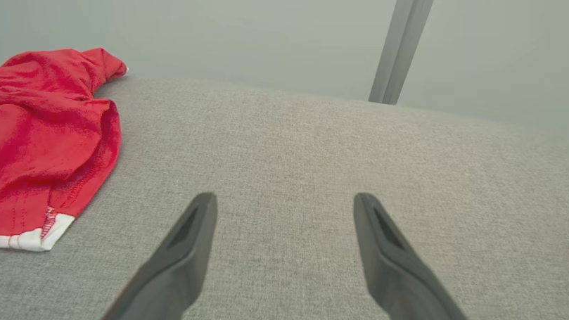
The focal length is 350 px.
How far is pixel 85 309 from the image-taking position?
0.553 ft

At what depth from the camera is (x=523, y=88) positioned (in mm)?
752

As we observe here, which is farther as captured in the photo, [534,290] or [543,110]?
[543,110]

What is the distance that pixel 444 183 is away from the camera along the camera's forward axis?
29.5 centimetres

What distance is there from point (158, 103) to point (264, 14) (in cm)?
40.3

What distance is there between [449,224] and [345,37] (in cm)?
53.5

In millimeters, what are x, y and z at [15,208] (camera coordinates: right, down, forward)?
(-170, 30, 205)

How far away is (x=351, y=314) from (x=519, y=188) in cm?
21.6

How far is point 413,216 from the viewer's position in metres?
0.254

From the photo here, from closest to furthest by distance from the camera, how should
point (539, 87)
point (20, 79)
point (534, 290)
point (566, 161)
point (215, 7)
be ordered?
point (534, 290), point (20, 79), point (566, 161), point (215, 7), point (539, 87)

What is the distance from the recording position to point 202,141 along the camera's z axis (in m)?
0.304

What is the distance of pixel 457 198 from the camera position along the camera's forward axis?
281 mm

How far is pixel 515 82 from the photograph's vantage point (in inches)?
29.38

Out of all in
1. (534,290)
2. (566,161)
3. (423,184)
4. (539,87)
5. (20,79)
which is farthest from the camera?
(539,87)

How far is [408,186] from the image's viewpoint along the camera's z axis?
28.5 cm

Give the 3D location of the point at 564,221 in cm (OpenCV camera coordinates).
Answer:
(22.6, 5.0, 27.4)

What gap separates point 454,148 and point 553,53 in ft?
1.809

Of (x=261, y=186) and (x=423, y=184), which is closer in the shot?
(x=261, y=186)

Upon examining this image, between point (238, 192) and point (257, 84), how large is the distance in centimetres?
53.8

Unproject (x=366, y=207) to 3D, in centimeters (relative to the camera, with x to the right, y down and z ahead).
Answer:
(2.3, 1.3, 9.5)

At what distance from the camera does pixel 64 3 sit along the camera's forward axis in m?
0.679

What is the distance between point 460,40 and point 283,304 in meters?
0.705

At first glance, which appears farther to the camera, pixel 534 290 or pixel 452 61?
pixel 452 61
